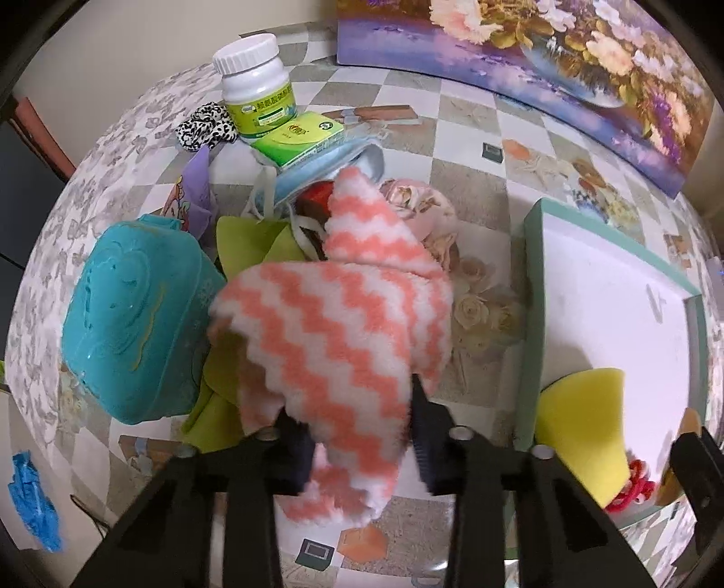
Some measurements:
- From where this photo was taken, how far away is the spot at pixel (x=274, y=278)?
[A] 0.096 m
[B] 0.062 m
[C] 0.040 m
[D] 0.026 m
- A
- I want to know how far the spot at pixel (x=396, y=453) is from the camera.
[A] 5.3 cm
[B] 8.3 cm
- B
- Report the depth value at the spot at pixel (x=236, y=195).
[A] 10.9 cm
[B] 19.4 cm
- B
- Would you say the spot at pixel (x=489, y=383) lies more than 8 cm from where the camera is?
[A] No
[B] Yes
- B
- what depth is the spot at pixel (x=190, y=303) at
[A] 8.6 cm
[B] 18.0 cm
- A
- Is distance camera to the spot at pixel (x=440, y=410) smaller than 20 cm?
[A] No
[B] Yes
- B
